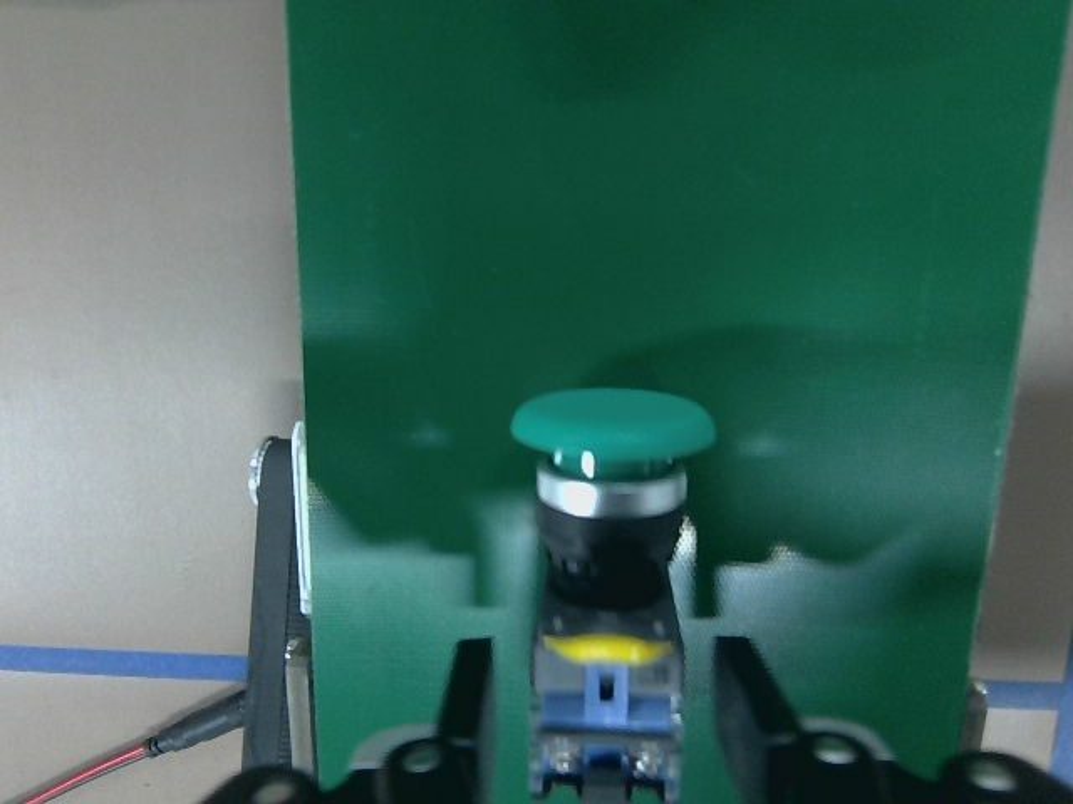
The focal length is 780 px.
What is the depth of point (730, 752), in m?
0.145
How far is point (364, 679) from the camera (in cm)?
18.6
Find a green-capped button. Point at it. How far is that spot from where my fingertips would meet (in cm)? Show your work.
Where the fingertips would meet: at (601, 683), depth: about 16.0 cm
Green-capped button: at (612, 434), depth: about 15.2 cm
Forward = object depth - fingertip depth = 15.2 - 16.0 = -0.8 cm
Right of the fingertips: about 0.2 cm
Down from the fingertips: about -5.2 cm
Total distance = sqrt(forward^2 + right^2 + down^2) = sqrt((-0.8)^2 + 0.2^2 + (-5.2)^2) = 5.3 cm
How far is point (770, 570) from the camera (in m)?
0.170
